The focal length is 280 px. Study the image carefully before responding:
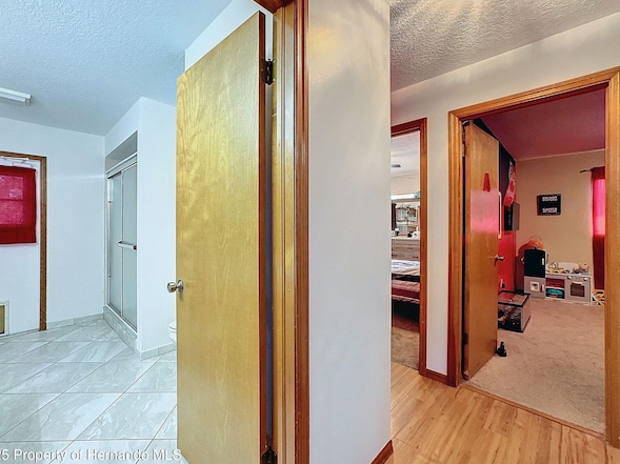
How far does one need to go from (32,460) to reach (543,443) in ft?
9.11

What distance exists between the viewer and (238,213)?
1.12m

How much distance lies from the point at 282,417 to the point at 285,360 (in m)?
0.21

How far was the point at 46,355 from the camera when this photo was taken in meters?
2.61

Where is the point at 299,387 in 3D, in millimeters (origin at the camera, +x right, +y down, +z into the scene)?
(-40, 565, 1036)

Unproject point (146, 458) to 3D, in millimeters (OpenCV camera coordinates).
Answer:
(-871, 1203, 1502)

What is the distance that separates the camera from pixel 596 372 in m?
2.39

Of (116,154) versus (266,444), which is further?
(116,154)

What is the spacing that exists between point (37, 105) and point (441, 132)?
12.1 feet

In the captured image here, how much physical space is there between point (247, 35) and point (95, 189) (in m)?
3.52

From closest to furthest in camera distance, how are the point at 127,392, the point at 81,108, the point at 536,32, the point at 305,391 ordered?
the point at 305,391, the point at 536,32, the point at 127,392, the point at 81,108

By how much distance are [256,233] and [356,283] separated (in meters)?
0.54

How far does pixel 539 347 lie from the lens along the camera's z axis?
291cm

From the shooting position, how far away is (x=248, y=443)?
1.13 meters

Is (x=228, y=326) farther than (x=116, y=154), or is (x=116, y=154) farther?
(x=116, y=154)

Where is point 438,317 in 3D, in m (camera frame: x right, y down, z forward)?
(1.00, 0.66, 2.25)

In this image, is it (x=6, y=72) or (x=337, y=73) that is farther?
(x=6, y=72)

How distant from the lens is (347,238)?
1.25 meters

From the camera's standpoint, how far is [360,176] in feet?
4.34

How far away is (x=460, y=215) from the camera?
2159 mm

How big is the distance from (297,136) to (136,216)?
2377 millimetres

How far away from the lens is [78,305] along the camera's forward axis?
3417 mm

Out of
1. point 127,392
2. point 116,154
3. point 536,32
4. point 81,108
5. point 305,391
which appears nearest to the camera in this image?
point 305,391
